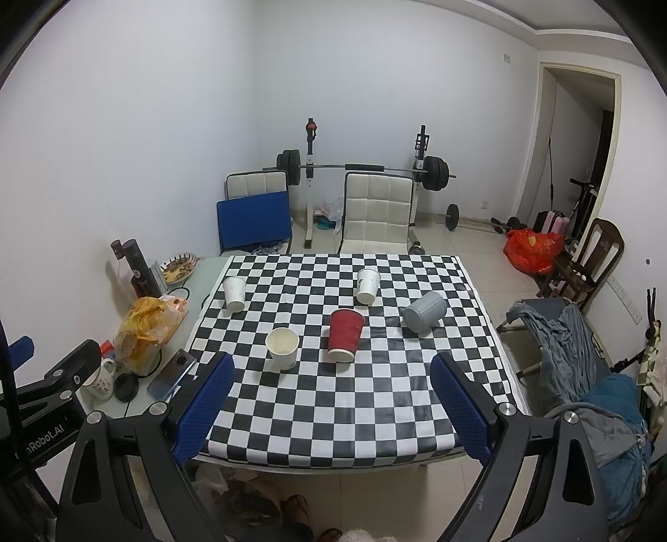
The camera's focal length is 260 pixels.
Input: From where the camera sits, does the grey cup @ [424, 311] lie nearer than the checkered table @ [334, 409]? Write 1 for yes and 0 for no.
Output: 0
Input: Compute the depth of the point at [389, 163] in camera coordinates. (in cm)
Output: 240 cm
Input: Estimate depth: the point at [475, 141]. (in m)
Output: 2.17 m
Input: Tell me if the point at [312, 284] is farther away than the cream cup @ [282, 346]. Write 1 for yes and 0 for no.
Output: 1
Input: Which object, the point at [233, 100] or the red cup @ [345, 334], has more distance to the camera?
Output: the point at [233, 100]
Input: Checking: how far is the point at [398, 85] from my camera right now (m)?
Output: 1.85 m
